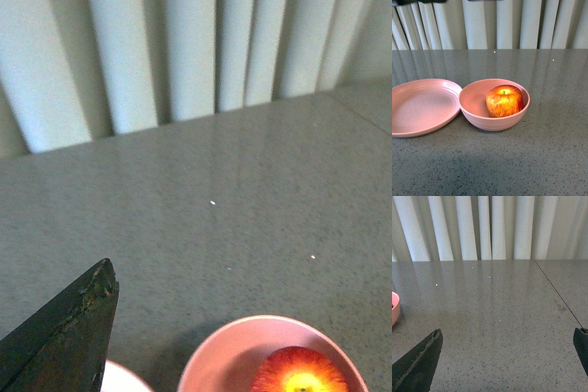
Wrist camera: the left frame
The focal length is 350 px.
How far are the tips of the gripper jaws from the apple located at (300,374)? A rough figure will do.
Around 18 centimeters

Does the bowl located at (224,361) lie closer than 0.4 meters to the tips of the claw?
Yes

